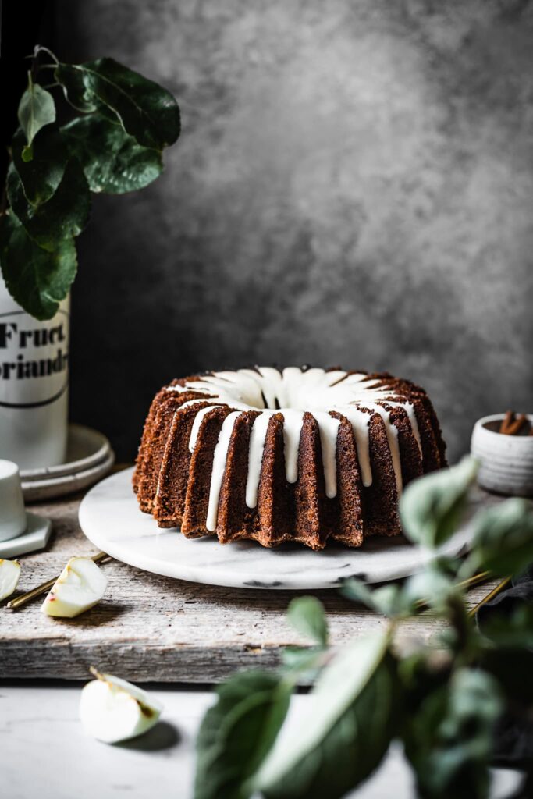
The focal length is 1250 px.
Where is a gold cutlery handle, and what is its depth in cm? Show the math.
Pixel: (44, 587)
Opposite edges: (8, 607), (106, 553)
Span in the image = √((106 − 8)² + (607 − 553)²) = 112 px
Physical span ≈ 8.1 cm
Depth = focal length × physical span ÷ span in the image = 1250 × 8.1 ÷ 112 = 90.4 cm
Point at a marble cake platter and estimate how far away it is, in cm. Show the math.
Pixel: (239, 559)
Opposite edges: (82, 530), (460, 552)
Span in the image = √((460 − 82)² + (552 − 530)²) = 379 px
Physical span ≈ 27.8 cm
Depth = focal length × physical span ÷ span in the image = 1250 × 27.8 ÷ 379 = 91.7 cm
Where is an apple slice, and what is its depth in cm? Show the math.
Pixel: (115, 708)
Opposite edges: (79, 699), (157, 720)
Span in the image = √((157 − 79)² + (720 − 699)²) = 81 px
Physical span ≈ 5.0 cm
Depth = focal length × physical span ÷ span in the image = 1250 × 5.0 ÷ 81 = 77.2 cm
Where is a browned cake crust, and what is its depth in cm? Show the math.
Pixel: (278, 496)
Opposite edges: (135, 470), (444, 456)
Span in the image = √((444 − 135)² + (470 − 456)²) = 309 px
Physical span ≈ 23.3 cm
Depth = focal length × physical span ÷ span in the image = 1250 × 23.3 ÷ 309 = 94.3 cm
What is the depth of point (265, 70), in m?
1.219
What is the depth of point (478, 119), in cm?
121.9
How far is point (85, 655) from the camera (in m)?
0.849
